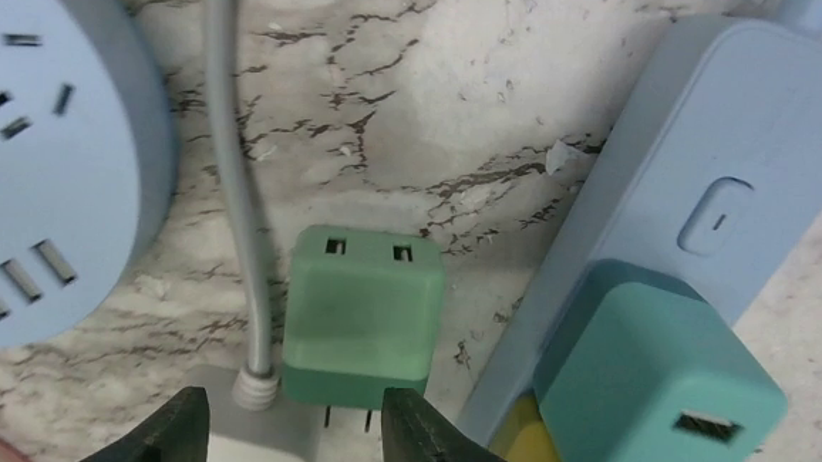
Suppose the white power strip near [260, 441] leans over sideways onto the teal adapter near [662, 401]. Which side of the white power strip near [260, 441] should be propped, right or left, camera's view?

right

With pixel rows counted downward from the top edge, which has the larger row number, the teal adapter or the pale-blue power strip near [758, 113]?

the teal adapter

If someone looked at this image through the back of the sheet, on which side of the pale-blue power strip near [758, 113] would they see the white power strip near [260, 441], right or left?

right

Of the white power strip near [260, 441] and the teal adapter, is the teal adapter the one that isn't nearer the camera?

no

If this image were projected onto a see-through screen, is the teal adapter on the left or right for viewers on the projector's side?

right

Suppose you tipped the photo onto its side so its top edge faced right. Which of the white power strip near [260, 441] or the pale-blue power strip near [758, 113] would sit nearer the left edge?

the white power strip

